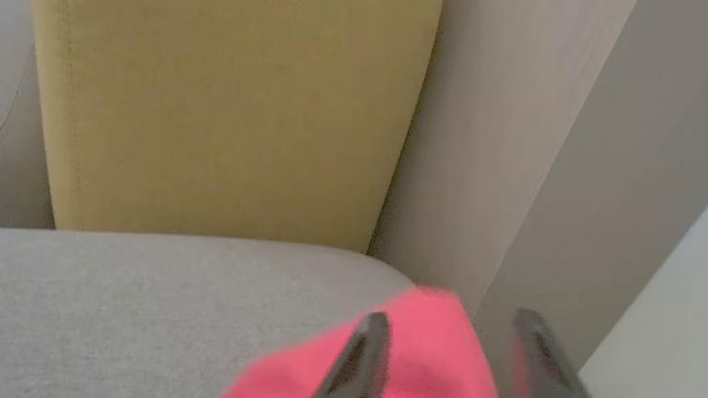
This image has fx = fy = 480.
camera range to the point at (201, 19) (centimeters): 38
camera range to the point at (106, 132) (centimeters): 42
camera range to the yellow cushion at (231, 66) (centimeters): 40
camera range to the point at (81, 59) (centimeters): 39
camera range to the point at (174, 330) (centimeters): 29
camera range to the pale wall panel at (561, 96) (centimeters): 32
